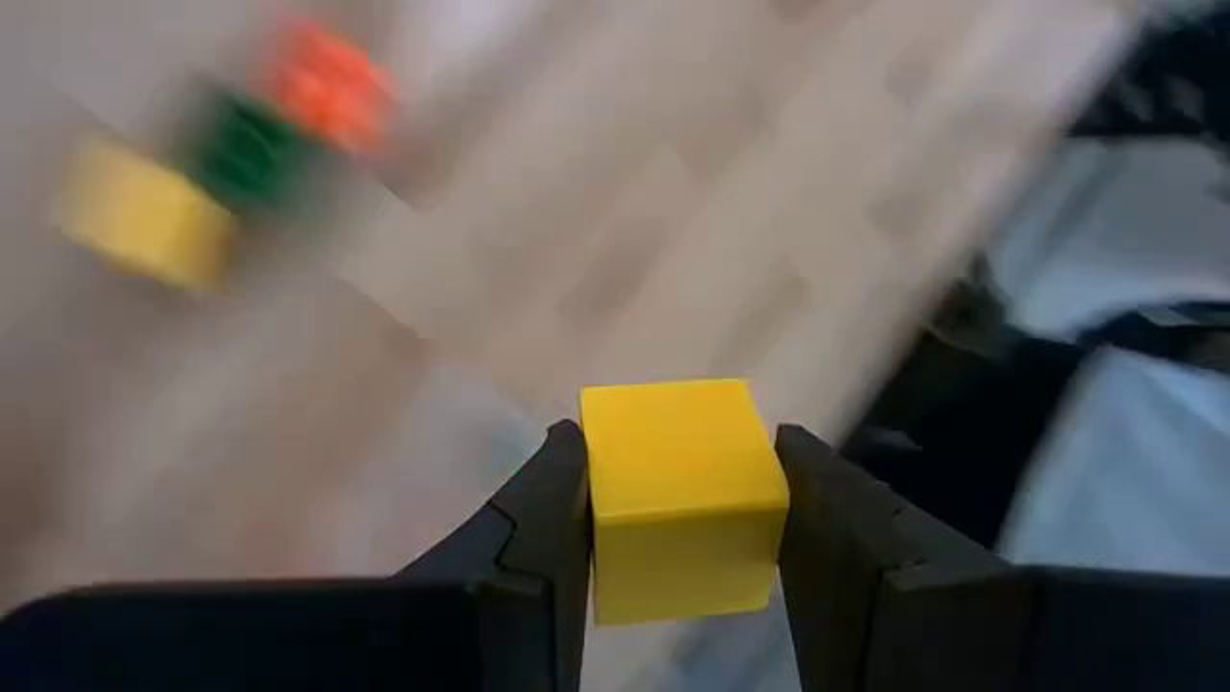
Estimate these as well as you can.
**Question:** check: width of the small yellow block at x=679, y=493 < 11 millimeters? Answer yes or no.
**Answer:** no

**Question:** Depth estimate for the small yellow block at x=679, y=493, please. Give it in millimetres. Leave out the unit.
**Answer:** 87

